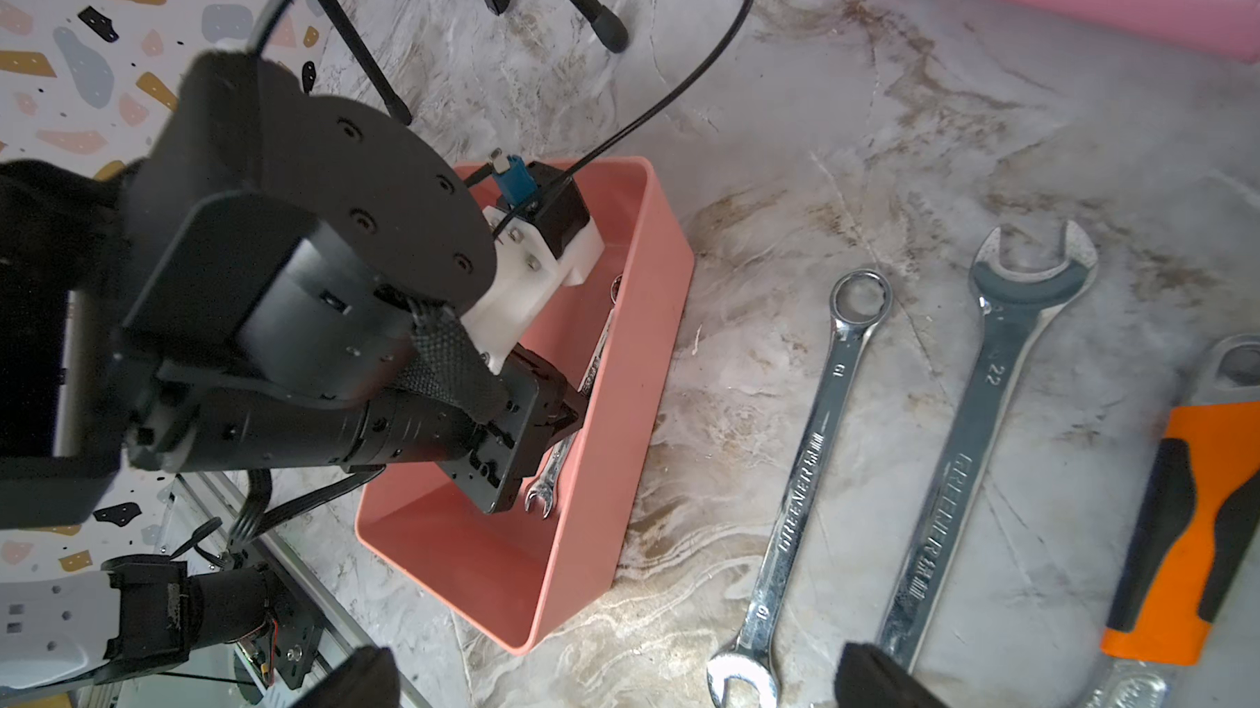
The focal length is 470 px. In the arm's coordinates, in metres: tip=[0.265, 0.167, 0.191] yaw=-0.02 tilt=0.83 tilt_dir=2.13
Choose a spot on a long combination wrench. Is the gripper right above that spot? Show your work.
Long combination wrench: pixel (1020, 298)
Where the gripper would land: (793, 571)
Error right in the picture ~ 0.106 m
Error up in the picture ~ 0.116 m
Picture right, in the arm's axes = (cos(yaw), sin(yaw)) = (cos(-0.02), sin(-0.02)) = (1.000, -0.020)
Picture up, in the arm's axes = (-sin(yaw), cos(yaw)) = (0.020, 1.000)
Move = error right * picture right + error up * picture up = 0.106 * (1.000, -0.020) + 0.116 * (0.020, 1.000) = (0.108, 0.114) m
New position = tip + move = (0.265, 0.167) + (0.108, 0.114) = (0.373, 0.281) m
Distance to move = sqrt(0.108**2 + 0.114**2) = 0.157 m
Lined up (within 0.02 m)? 0.157 >= 0.02, so no
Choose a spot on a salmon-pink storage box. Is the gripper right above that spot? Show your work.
Salmon-pink storage box: pixel (511, 579)
Where the gripper would land: (793, 571)
Error right in the picture ~ -0.166 m
Error up in the picture ~ -0.013 m
Picture right, in the arm's axes = (cos(yaw), sin(yaw)) = (cos(-0.02), sin(-0.02)) = (1.000, -0.020)
Picture up, in the arm's axes = (-sin(yaw), cos(yaw)) = (0.020, 1.000)
Move = error right * picture right + error up * picture up = -0.166 * (1.000, -0.020) + (-0.013) * (0.020, 1.000) = (-0.166, -0.010) m
New position = tip + move = (0.265, 0.167) + (-0.166, -0.010) = (0.099, 0.157) m
Distance to move = sqrt((-0.166)**2 + (-0.010)**2) = 0.166 m
Lined up (within 0.02 m)? 0.166 >= 0.02, so no
